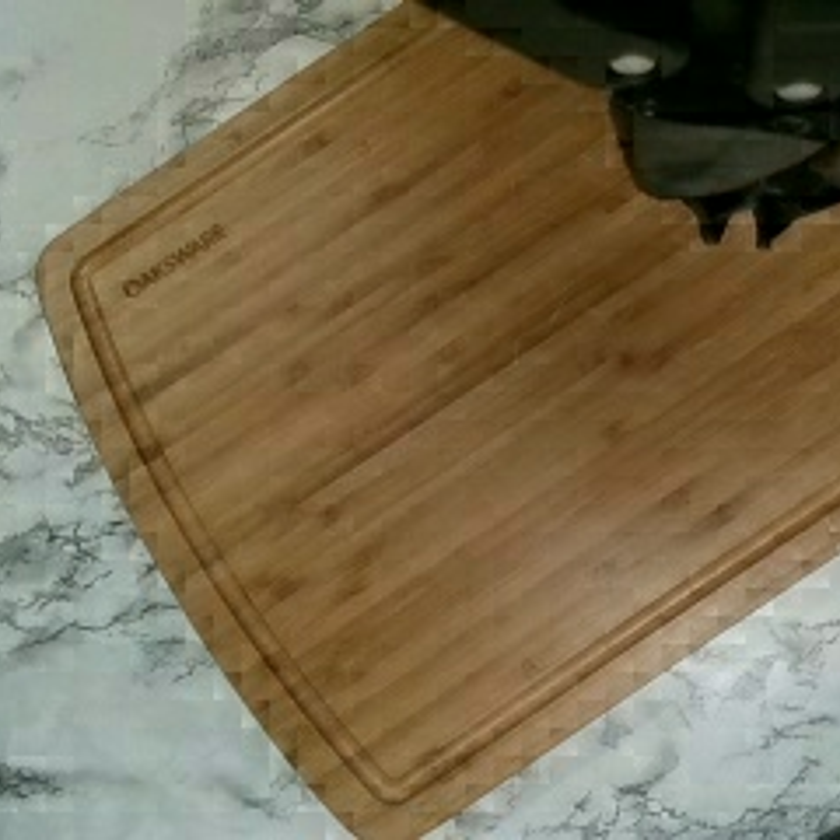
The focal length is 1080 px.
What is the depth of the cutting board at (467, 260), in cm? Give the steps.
Real span: about 28.5 cm
Opposite edges: (329, 56), (716, 627)
Span in the image = sqrt((716 - 329)^2 + (627 - 56)^2) = 690 px
Depth = focal length * real span / span in the image = 1080 * 28.5 / 690 = 44.6 cm
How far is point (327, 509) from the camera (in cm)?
43.5
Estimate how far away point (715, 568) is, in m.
0.419
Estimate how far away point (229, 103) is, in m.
0.463
